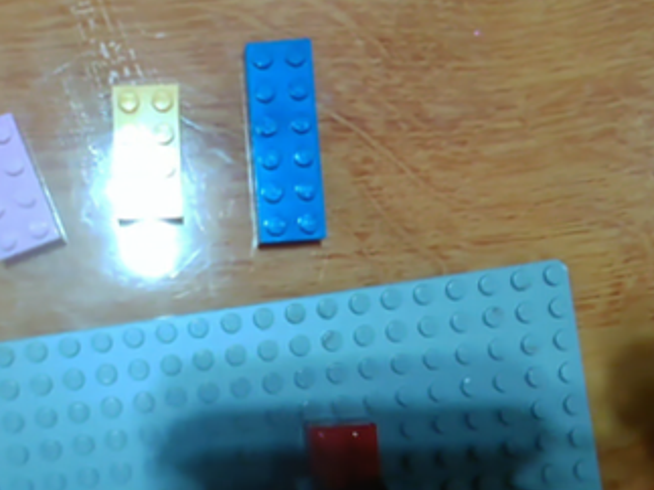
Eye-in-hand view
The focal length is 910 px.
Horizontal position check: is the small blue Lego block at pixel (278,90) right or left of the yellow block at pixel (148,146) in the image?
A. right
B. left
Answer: A
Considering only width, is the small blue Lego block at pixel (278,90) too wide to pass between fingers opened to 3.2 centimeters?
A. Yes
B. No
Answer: B
